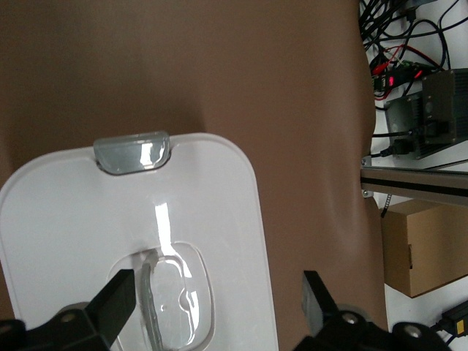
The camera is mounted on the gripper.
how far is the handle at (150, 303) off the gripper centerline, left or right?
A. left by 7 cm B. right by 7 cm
A
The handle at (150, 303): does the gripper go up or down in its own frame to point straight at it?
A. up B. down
B
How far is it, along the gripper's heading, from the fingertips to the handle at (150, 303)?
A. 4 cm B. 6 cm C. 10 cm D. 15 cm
C
